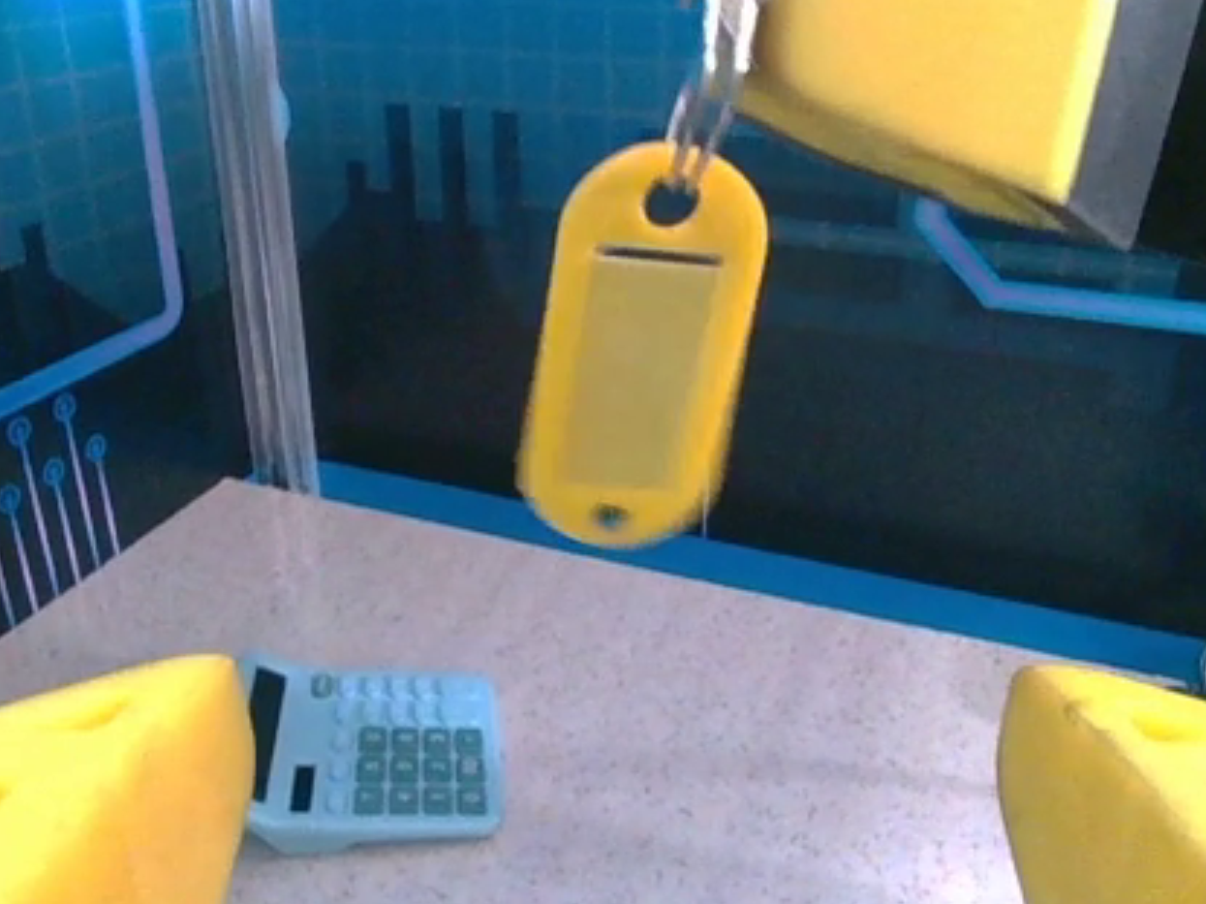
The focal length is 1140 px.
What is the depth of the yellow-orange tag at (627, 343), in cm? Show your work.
Real span ≈ 2.4 cm
Opposite edges: (541, 329), (741, 363)
Span in the image = √((741 - 541)² + (363 - 329)²) = 203 px
Depth = focal length · real span / span in the image = 1140 · 2.4 / 203 = 13.5 cm
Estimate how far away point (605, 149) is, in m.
0.767
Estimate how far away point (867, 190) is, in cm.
70.7
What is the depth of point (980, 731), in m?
0.633
